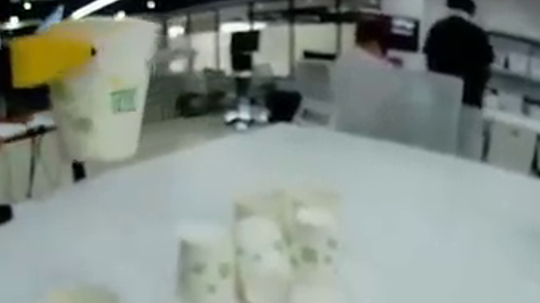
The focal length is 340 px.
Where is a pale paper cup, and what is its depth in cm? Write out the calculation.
Pixel: (262, 251)
Edge pixels: (237, 262), (290, 260)
Span in pixels = √((290 - 237)² + (262 - 260)²) = 53 px
Real span ≈ 5.5 cm
Depth = focal length × real span / span in pixels = 340 × 5.5 / 53 = 35.3 cm
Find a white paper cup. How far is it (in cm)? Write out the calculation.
Pixel: (206, 271)
Edge pixels: (178, 265), (234, 265)
Span in pixels = 234 - 178 = 56 px
Real span ≈ 5.6 cm
Depth = focal length × real span / span in pixels = 340 × 5.6 / 56 = 34.0 cm
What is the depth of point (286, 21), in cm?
516.0
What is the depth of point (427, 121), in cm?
95.7
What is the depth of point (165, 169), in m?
0.796
